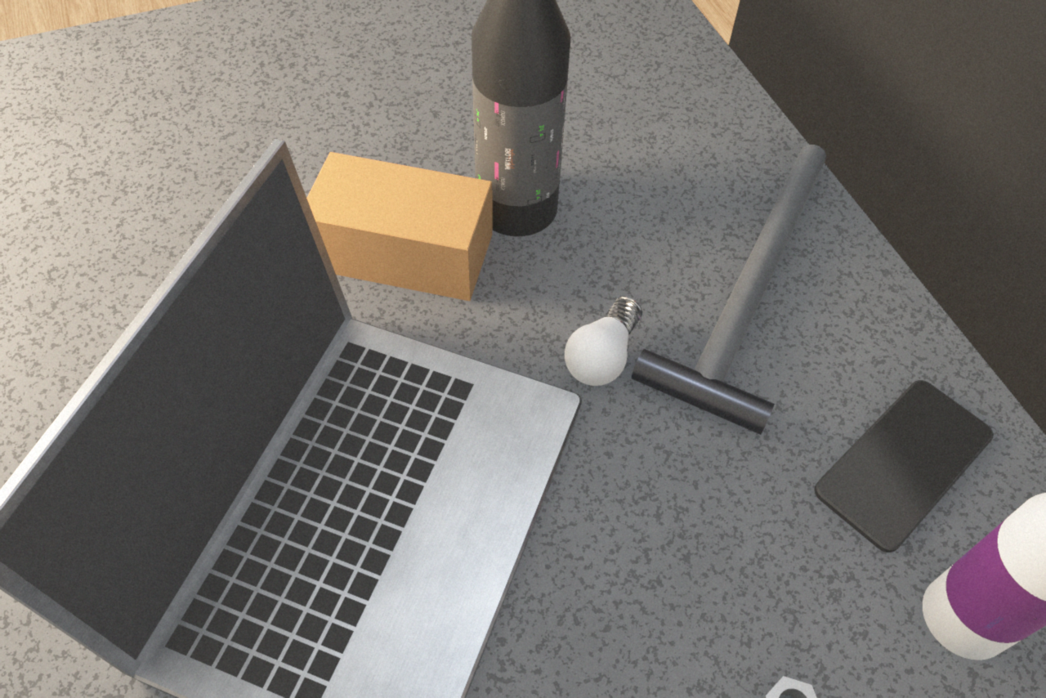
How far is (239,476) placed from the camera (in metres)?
0.638

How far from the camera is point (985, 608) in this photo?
555 millimetres

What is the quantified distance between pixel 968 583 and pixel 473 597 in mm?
320

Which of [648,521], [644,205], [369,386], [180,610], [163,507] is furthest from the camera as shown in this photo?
[644,205]

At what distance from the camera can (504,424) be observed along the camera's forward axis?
0.689 m

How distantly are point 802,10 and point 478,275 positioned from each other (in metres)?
0.696

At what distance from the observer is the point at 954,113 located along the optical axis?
0.991 metres

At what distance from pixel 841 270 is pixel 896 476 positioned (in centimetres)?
20.7

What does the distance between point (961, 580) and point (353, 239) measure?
1.678 feet

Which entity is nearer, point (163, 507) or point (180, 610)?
point (163, 507)

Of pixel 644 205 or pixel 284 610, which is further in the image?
pixel 644 205

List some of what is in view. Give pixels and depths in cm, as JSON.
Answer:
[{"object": "hammer", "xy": [737, 315], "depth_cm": 73.6}, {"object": "phone", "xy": [903, 465], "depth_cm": 68.1}]

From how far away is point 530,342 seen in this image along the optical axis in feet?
2.451

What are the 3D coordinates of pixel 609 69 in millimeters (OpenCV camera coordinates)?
(92, -297, 948)

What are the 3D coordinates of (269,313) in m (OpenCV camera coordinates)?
(-0.177, -0.025, 0.624)

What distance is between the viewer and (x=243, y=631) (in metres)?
0.595

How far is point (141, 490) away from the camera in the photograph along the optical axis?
0.540 m

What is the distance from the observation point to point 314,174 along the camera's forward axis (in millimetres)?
851
